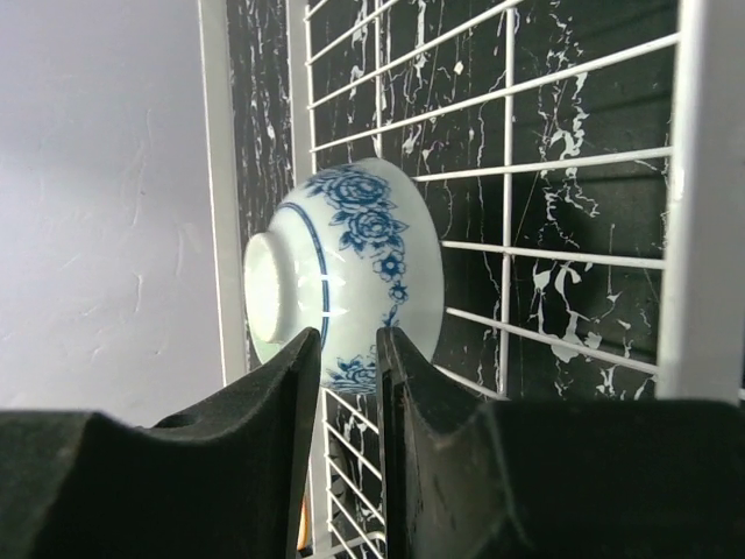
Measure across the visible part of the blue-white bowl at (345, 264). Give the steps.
Actual span ≈ 9.9 cm
Edge pixels: (329, 169), (357, 392)
Span in the image = sqrt((357 - 329)^2 + (392 - 169)^2) = 225 px
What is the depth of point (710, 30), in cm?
13.5
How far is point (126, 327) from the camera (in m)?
0.66
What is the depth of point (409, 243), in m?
0.17
